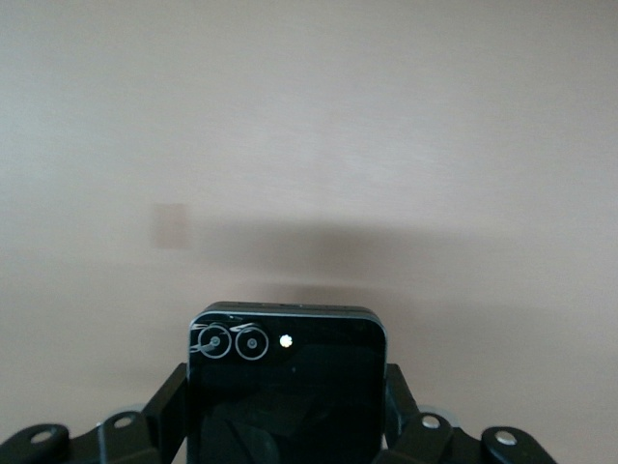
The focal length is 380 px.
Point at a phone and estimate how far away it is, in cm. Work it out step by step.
Position in the image: (286, 377)
Edges: (188, 382), (384, 382)
Apparent span = 384 - 188 = 196 px
Real span ≈ 6.9 cm
Distance = focal length × real span / apparent span = 380 × 6.9 / 196 = 13.4 cm
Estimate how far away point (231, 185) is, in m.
0.238
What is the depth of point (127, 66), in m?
0.234
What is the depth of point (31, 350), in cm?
26.0
